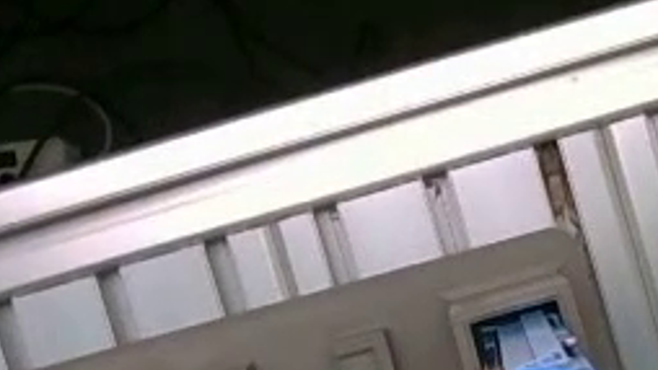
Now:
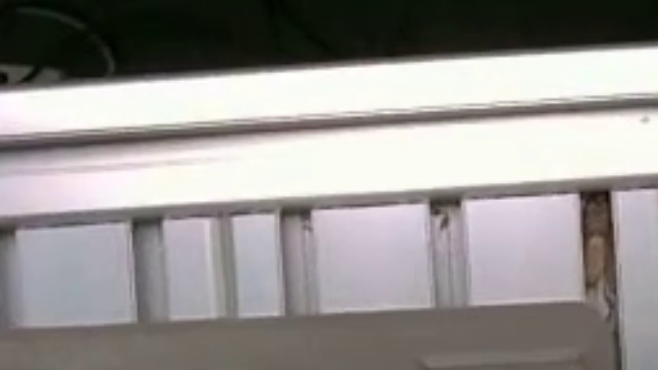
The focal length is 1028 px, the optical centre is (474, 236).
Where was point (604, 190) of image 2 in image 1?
[552, 140]
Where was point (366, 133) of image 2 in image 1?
[364, 136]
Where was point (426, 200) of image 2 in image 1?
[419, 178]
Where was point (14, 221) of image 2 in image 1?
[115, 261]
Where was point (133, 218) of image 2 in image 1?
[204, 240]
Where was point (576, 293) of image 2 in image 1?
[548, 222]
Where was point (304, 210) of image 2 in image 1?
[330, 206]
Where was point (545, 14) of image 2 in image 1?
out of view
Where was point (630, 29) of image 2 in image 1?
out of view
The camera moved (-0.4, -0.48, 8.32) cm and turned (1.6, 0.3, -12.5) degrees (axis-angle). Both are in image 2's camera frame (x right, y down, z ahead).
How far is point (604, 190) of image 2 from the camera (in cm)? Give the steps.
In image 1: (552, 140)
Lens distortion: small
Corrected for the turn = (552, 140) rotated by (-1.6, -0.3, 12.5) degrees = (562, 187)
Shift in x = 562 − 604 = -42 px
Pixels from centre = 562 − 474 = 88 px
Depth = (focal length × move right − pixels from centre × move ahead) ÷ shift = (1028 × (-0.4) − 88 × 8.32) ÷ (-42) = (-411.2 − 732.16) ÷ (-42) = -1143.36 ÷ (-42) = 27.2 cm
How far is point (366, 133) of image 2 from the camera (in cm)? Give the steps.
In image 1: (364, 136)
Lens distortion: small
Corrected for the turn = (364, 136) rotated by (-1.6, -0.3, 12.5) degrees = (380, 143)
Shift in x = 380 − 366 = 14 px
Pixels from centre = 380 − 474 = -94 px
Depth = (focal length × move right − pixels from centre × move ahead) ÷ shift = (1028 × (-0.4) − (-94) × 8.32) ÷ 14 = (-411.2 − (-782.08)) ÷ 14 = 370.88 ÷ 14 = 26.5 cm
